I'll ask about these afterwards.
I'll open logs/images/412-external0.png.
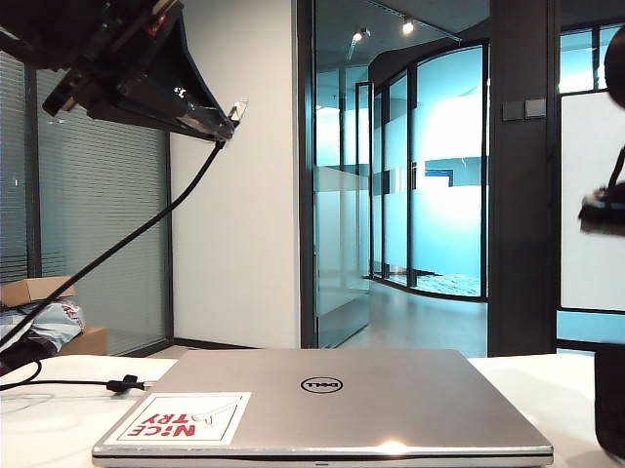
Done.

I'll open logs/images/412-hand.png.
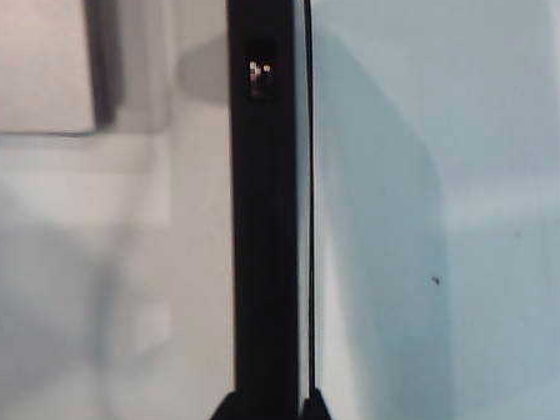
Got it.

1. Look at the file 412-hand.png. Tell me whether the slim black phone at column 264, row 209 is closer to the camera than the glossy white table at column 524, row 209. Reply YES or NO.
YES
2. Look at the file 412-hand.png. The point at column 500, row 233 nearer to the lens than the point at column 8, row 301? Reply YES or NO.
YES
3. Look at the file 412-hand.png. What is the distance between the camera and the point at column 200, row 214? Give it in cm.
18.8 cm
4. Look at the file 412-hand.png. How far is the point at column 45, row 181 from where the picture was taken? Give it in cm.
19.4 cm
